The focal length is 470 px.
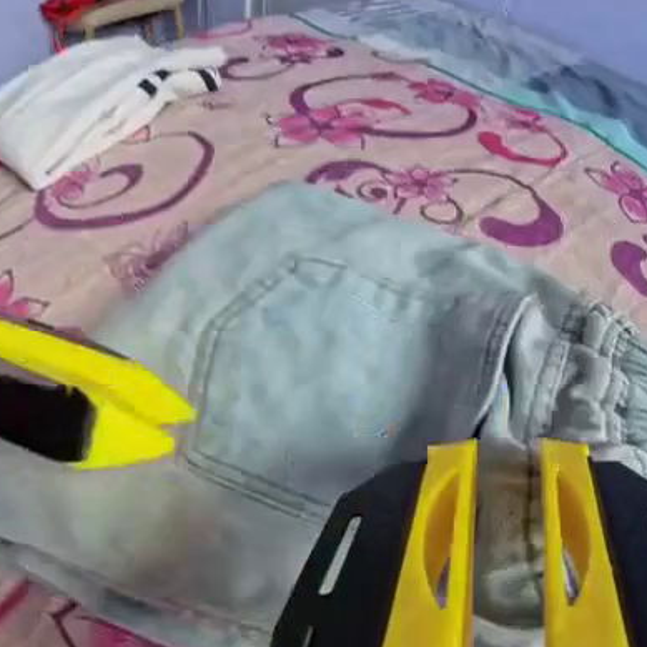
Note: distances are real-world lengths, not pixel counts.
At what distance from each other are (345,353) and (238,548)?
0.113 m

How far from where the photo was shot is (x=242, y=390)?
25.1 cm

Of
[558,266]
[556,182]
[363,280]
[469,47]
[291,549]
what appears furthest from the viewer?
[469,47]

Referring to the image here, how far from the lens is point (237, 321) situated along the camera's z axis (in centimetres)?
27.9

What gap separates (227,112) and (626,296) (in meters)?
0.527

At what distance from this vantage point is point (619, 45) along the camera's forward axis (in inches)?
36.62

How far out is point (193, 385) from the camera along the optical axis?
0.255m

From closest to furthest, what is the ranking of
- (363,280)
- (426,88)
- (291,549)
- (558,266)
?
(291,549), (363,280), (558,266), (426,88)

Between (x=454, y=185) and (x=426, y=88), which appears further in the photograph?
(x=426, y=88)

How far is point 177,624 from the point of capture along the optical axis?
0.194 metres

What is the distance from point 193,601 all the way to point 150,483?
0.060m

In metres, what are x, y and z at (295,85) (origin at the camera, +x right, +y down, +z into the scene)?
(-0.063, -0.341, 0.674)

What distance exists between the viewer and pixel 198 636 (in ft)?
0.627

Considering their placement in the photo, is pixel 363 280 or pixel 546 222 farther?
pixel 546 222

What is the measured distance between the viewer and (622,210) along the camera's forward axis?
0.472 meters

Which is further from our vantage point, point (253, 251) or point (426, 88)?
point (426, 88)

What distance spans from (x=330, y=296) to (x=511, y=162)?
13.88 inches

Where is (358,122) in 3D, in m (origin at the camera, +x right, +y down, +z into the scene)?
(0.027, -0.247, 0.578)

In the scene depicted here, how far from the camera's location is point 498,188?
0.471 m

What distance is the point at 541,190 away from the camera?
477mm

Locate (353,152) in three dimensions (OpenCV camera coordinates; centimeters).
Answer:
(2.2, -18.7, 52.0)

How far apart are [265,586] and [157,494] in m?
0.070
